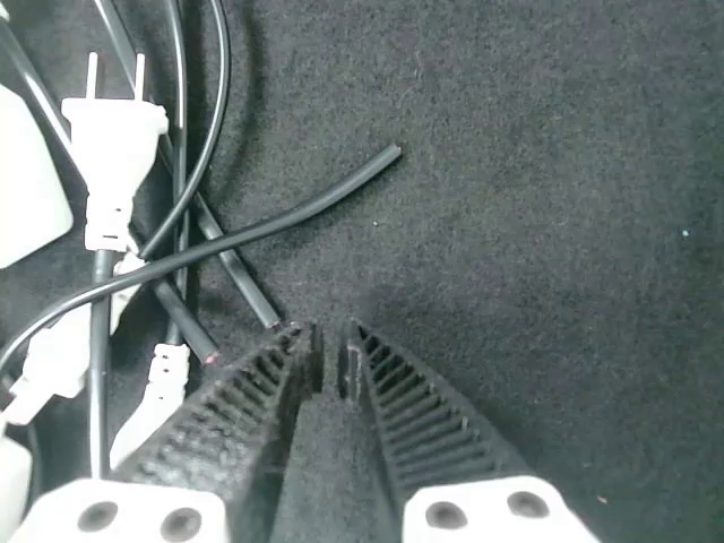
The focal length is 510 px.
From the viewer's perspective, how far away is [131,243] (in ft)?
0.470

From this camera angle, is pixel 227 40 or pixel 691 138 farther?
pixel 227 40

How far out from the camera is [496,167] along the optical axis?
13.5cm

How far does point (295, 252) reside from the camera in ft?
0.464

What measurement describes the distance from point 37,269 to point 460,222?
0.124 metres

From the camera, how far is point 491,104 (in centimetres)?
13.6

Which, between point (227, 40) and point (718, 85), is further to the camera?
point (227, 40)

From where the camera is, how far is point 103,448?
0.134 m

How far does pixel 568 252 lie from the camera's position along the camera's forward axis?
130 mm

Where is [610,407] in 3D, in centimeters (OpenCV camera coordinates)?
(6.2, 3.5, 12.6)

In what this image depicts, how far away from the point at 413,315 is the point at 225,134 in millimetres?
74

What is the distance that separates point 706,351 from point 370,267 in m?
0.084

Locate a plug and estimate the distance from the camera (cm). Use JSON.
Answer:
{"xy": [113, 134], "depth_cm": 13.2}

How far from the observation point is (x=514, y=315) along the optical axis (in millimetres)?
131

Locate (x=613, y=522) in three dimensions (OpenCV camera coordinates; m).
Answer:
(0.062, 0.062, 0.124)

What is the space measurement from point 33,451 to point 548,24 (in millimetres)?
186

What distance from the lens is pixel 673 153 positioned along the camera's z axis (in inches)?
5.04
